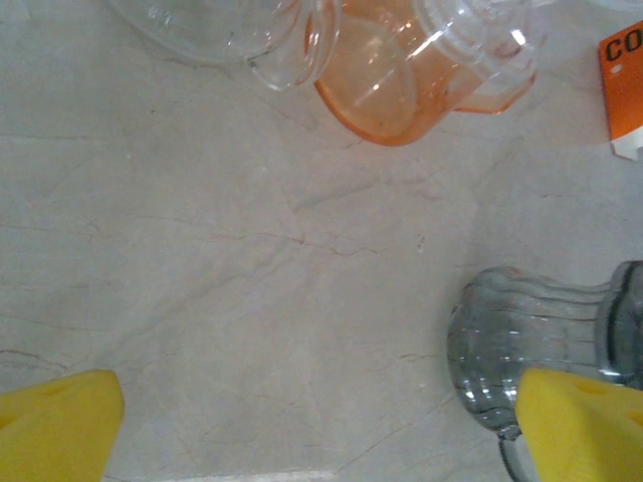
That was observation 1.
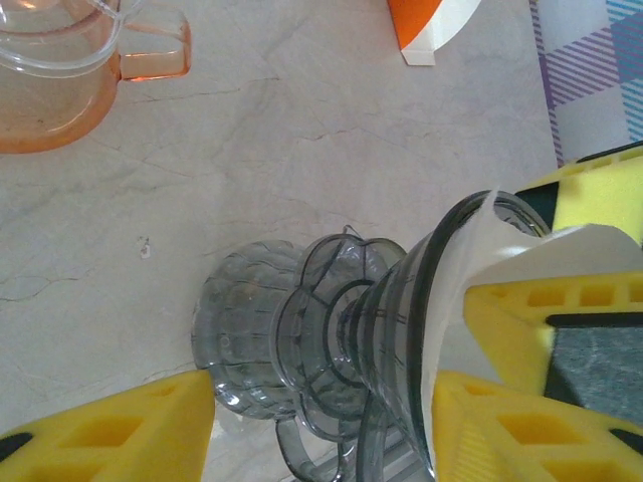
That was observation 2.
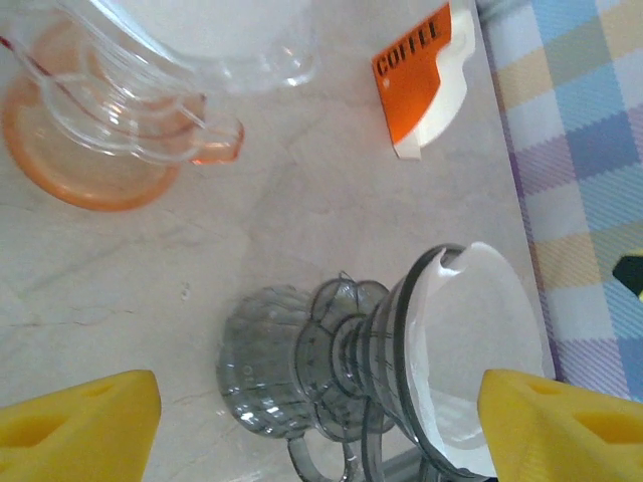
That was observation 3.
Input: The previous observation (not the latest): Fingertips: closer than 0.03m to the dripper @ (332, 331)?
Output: No
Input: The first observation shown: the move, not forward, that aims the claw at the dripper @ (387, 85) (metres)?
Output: 0.048m right and 0.051m up in the gripper's own frame.
